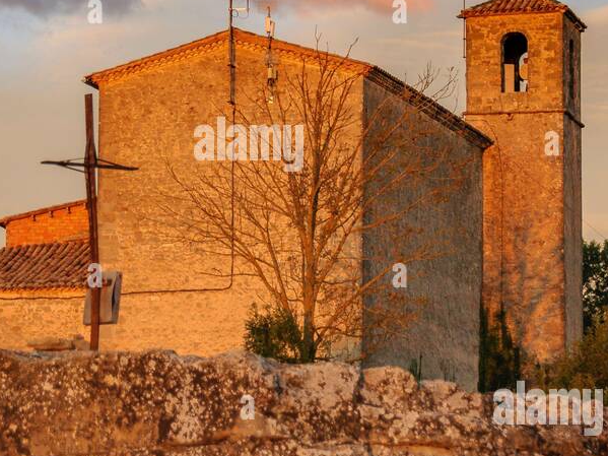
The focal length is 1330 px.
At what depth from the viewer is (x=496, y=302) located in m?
38.8

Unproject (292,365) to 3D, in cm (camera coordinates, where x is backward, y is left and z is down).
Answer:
(-878, 8, 90)

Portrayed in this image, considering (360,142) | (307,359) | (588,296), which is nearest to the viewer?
(307,359)

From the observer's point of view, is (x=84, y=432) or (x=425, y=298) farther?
(x=425, y=298)

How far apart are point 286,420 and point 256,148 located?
20.9 meters

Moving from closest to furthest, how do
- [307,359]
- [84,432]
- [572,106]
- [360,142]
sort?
1. [84,432]
2. [307,359]
3. [360,142]
4. [572,106]

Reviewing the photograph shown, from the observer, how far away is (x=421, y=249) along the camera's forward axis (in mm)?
31073

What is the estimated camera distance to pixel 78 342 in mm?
10728

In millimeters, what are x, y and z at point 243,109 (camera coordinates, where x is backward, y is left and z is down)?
(-29220, 1347, -2626)

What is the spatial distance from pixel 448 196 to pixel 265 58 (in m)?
6.71

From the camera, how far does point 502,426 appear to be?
8.57 m

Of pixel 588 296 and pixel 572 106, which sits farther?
pixel 588 296

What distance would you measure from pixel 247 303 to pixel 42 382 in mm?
19888

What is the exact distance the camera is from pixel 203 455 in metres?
8.16

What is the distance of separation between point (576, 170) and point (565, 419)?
111 feet

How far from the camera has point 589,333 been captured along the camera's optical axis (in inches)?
1400

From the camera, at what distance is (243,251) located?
28.3 metres

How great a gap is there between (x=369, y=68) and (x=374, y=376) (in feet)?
66.4

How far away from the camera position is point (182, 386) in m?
8.28

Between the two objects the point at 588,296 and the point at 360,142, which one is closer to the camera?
the point at 360,142

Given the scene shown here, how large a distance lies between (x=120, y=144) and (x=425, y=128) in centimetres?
738

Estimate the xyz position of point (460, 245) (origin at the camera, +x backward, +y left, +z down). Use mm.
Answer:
(-34380, -4020, 440)

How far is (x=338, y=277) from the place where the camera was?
27812 millimetres
